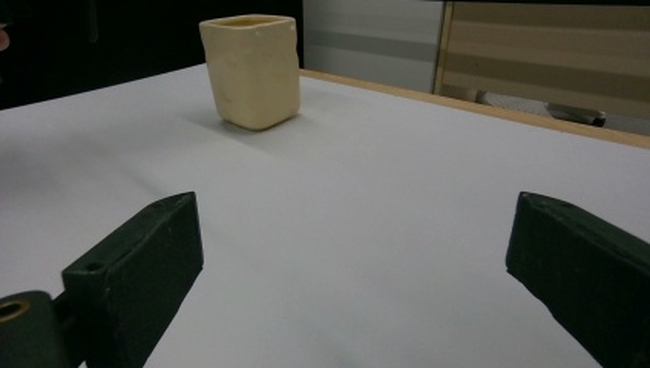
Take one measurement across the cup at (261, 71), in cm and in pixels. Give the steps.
Real span ≈ 9.5 cm
Endpoints: (211, 77), (298, 67)
Span in the image = sqrt((298 - 211)^2 + (77 - 67)^2) = 88 px
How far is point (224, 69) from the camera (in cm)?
34.3
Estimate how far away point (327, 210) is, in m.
0.25
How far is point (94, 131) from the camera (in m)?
0.39
